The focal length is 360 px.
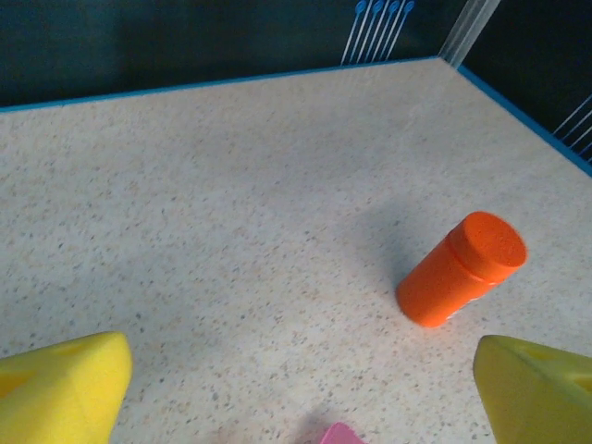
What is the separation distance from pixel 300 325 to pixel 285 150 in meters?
0.217

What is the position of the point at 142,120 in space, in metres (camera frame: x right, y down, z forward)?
(-0.173, -0.114, 0.405)

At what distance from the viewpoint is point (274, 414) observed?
25.5 centimetres

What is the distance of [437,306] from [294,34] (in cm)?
42.6

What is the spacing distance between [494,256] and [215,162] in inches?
11.09

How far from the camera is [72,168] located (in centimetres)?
34.2

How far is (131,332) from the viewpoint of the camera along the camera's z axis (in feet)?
0.872

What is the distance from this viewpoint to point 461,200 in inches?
17.78

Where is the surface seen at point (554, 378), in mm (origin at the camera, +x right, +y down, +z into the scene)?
(48, 29, 67)

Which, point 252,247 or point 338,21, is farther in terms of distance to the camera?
point 338,21

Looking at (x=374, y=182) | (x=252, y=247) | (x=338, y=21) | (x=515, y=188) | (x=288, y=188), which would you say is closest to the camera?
(x=252, y=247)

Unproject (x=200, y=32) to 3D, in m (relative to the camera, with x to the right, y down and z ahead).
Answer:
(-0.119, -0.234, 0.443)

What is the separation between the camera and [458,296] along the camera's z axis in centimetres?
28.0

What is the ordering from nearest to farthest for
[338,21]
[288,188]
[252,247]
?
[252,247] < [288,188] < [338,21]

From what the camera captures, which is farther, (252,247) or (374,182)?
(374,182)

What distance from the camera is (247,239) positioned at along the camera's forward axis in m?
0.341

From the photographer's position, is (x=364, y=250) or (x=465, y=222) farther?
(x=364, y=250)

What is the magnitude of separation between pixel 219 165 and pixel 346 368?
0.241 metres

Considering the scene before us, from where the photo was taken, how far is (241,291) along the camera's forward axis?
307 millimetres

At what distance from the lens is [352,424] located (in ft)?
0.862

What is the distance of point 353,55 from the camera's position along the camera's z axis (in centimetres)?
61.7

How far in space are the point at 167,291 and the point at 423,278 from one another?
0.690 ft

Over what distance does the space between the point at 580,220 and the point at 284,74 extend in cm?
46.8
